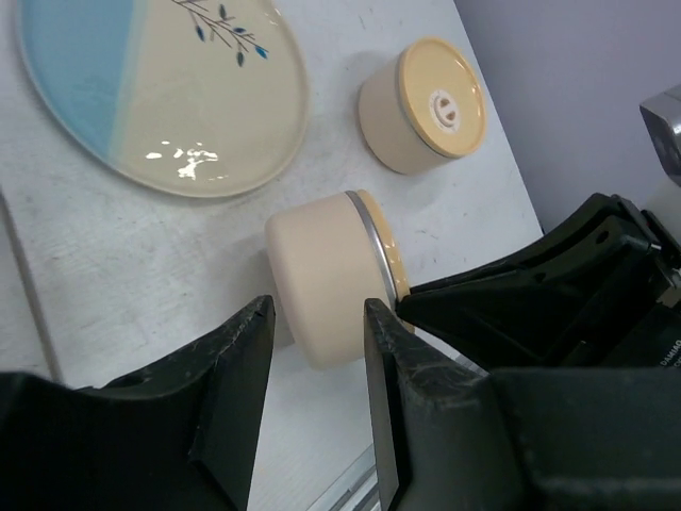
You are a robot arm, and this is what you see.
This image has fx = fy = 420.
Question: Is the lid seen at x=441, y=91 on the gripper's right or left side? Tell me briefly.
Answer: Right, judging by the image.

Question: Is the blue-and-white plate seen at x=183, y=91 on the gripper's right or left side? Tell me briefly.
Answer: Left, judging by the image.

Question: Is the cream jar seen at x=421, y=105 on the gripper's right or left side? Tell me briefly.
Answer: Right, judging by the image.

Question: Please tell me the depth of the lid seen at x=441, y=91 as seen from the camera. Give it in cm. Tell me briefly.
Answer: 39.0 centimeters or so.

